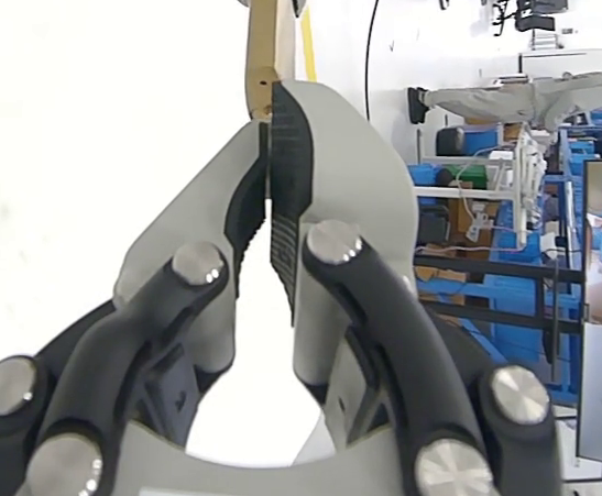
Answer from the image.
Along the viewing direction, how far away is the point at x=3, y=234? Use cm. Around 28.4 cm.
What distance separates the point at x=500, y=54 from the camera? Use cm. Close to 635.2 cm.
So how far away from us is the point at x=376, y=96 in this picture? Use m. 2.970 m or so.
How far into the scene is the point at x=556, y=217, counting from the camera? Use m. Depth: 4.371 m.
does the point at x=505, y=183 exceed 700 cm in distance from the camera No
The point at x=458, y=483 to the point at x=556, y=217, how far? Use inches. The distance is about 187.2 in.
